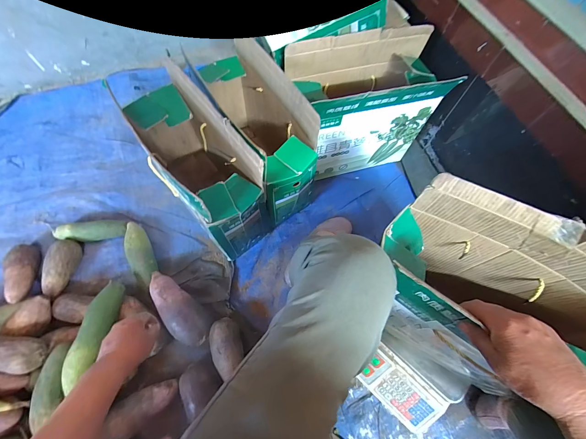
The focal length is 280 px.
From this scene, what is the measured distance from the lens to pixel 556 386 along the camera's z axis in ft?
0.81

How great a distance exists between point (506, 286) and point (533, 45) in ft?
1.41

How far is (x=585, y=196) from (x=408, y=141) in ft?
1.27

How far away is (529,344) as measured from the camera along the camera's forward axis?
0.891 feet

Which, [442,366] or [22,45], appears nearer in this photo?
[442,366]

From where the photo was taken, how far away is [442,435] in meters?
0.63

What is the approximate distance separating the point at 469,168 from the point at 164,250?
0.91 meters

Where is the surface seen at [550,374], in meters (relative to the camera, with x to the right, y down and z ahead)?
(0.228, 0.137, 0.251)

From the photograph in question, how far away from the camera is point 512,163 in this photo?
64.1cm

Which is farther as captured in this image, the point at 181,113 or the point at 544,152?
the point at 181,113

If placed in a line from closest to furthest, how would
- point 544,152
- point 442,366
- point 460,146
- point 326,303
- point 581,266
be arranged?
point 326,303 < point 581,266 < point 544,152 < point 442,366 < point 460,146

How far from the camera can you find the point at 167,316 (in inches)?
25.67

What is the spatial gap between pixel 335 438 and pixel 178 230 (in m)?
0.63

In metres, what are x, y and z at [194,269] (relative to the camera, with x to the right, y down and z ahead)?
(-0.257, 0.131, 0.747)

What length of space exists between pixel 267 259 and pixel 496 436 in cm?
65.5

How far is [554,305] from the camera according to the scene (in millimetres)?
451

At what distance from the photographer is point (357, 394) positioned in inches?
26.07

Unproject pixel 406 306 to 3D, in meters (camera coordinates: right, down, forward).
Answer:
(0.167, 0.128, 0.419)

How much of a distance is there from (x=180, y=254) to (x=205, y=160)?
0.952 ft

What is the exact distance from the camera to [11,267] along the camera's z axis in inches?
26.48

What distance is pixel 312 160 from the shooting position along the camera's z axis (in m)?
0.60

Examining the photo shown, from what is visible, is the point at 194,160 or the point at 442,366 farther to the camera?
the point at 194,160

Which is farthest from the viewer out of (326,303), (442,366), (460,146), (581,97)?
(460,146)
